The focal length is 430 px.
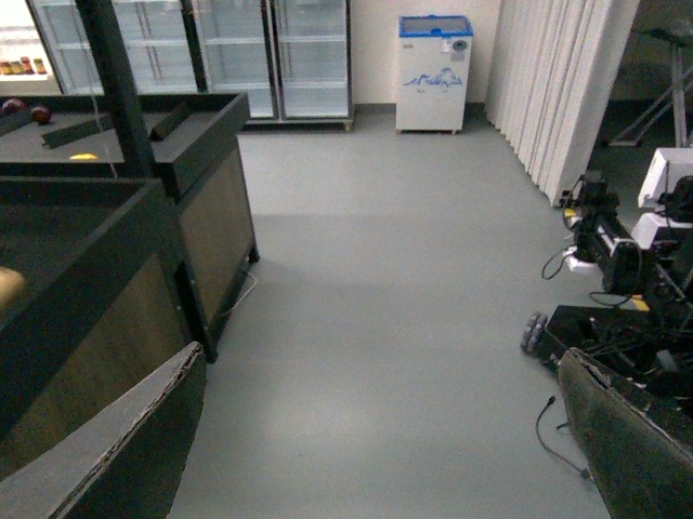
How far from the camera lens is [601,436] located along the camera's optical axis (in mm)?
85

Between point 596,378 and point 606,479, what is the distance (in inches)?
0.76

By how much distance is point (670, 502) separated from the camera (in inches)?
2.77

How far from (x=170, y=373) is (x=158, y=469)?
1.7 cm

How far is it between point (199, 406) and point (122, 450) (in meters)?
0.027

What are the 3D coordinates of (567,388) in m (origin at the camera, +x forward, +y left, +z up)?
(0.097, -0.050, -0.028)

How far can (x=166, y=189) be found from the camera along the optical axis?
104.8 cm

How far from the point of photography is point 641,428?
75 mm

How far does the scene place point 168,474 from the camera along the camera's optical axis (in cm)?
8.3

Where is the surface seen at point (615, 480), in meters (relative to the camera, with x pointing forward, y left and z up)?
(0.082, -0.051, -0.042)

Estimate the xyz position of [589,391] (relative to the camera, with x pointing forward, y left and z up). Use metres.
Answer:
(0.088, -0.050, -0.026)

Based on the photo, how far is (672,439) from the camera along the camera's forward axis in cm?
7.0

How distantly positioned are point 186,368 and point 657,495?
0.291 ft

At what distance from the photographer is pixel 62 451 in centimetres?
6.6

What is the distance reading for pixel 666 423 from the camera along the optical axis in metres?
0.073

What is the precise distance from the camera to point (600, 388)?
8.5 centimetres
